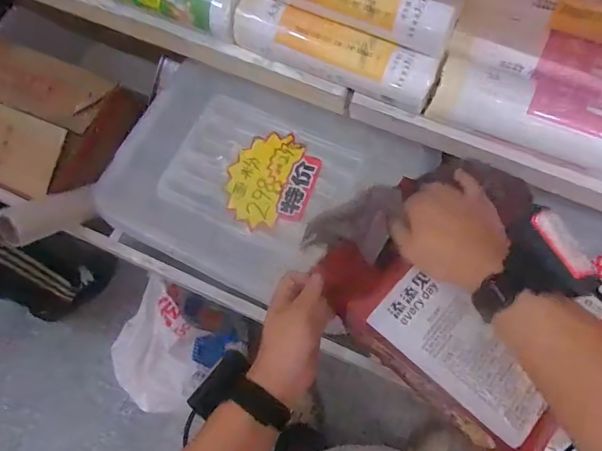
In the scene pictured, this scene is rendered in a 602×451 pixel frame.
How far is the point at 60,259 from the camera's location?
1313 millimetres

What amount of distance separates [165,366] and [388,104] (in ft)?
2.716

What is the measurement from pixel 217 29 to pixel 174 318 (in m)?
0.635

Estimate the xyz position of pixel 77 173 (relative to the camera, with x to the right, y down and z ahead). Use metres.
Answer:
(-0.354, -0.084, 0.707)

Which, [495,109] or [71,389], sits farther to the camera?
[71,389]

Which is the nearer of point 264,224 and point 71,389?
point 264,224

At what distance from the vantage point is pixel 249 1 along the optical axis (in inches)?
19.65

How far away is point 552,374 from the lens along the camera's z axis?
32.7 centimetres

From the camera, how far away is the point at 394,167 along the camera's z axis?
0.590 metres

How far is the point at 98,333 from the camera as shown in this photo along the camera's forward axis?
1469 mm

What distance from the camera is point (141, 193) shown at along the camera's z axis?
24.93 inches

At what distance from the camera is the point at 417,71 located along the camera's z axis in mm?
453

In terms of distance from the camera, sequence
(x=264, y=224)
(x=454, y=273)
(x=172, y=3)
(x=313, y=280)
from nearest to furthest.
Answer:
(x=454, y=273) < (x=313, y=280) < (x=172, y=3) < (x=264, y=224)

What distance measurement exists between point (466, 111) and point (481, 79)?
0.035 meters

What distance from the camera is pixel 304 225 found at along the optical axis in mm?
592

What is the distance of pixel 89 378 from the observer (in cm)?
144.9

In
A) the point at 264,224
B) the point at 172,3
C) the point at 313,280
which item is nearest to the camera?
the point at 313,280

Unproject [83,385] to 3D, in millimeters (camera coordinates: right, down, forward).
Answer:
(-694, 513, 1428)

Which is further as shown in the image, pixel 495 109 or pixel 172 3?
pixel 172 3

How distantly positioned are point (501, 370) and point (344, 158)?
1.096ft

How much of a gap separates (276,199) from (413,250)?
0.235 m

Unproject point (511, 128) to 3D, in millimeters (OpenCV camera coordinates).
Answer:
(224, -104, 456)

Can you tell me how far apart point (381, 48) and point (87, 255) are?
1200 millimetres
